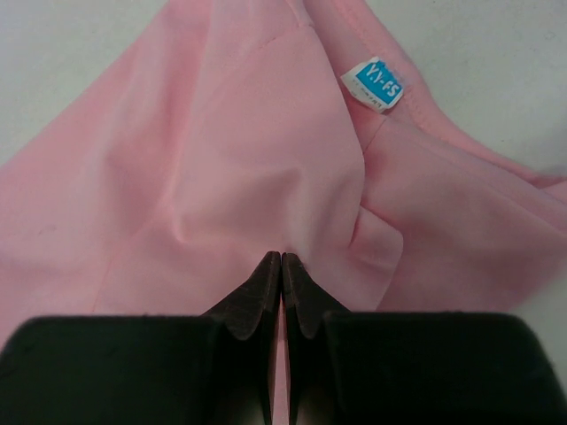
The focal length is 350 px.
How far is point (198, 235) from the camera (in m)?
0.174
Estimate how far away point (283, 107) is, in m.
0.163
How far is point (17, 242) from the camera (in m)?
0.208
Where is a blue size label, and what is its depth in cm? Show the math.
Position in the image: (374, 84)
Endpoints: (357, 64), (391, 108)
Size in the image = sqrt((391 - 357)^2 + (108 - 64)^2) = 56 px
True size: about 2.7 cm
Depth = focal length * true size / size in the image = 350 * 2.7 / 56 = 16.9 cm
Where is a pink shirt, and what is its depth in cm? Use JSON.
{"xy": [266, 159], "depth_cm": 15.5}
